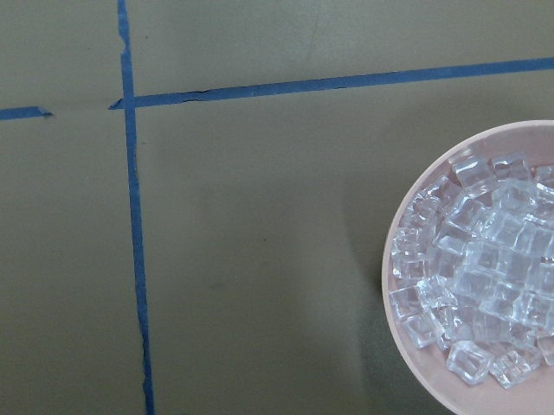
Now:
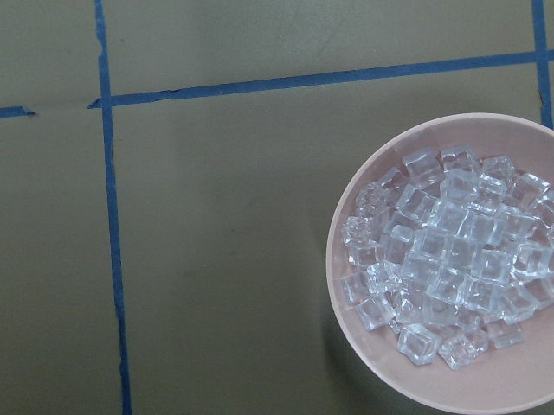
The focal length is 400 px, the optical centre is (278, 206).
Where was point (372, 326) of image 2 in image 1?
[420, 343]
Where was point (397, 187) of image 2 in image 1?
[448, 196]
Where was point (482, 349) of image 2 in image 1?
[535, 367]
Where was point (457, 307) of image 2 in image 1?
[511, 323]
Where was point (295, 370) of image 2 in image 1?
[331, 387]
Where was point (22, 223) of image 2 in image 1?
[38, 231]
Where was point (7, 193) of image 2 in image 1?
[21, 199]
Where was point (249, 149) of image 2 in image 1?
[283, 154]
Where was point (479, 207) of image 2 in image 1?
[533, 218]
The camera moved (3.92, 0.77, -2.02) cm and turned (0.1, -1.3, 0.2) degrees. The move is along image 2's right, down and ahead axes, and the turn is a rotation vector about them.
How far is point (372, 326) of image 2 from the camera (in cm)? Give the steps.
Match in image 1: (420, 343)
Lens distortion: small
Without the rotation = (420, 343) rotated by (-0.1, 1.3, -0.2) degrees = (431, 344)
Disparity in x = 431 - 372 = 59 px
Pixels from centre = 431 - 278 = 153 px
Depth = (focal length · move right - pixels from centre · move ahead) / disparity = (400 · 3.92 - 153 · (-2.02)) / 59 = (1568 - (-309.06)) / 59 = 1877.06 / 59 = 31.8 cm
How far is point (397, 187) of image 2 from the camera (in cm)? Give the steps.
Match in image 1: (448, 196)
Lens distortion: small
Without the rotation = (448, 196) rotated by (-0.1, 1.3, -0.2) degrees = (459, 196)
Disparity in x = 459 - 397 = 62 px
Pixels from centre = 459 - 278 = 181 px
Depth = (focal length · move right - pixels from centre · move ahead) / disparity = (400 · 3.92 - 181 · (-2.02)) / 62 = (1568 - (-365.62)) / 62 = 1933.62 / 62 = 31.2 cm
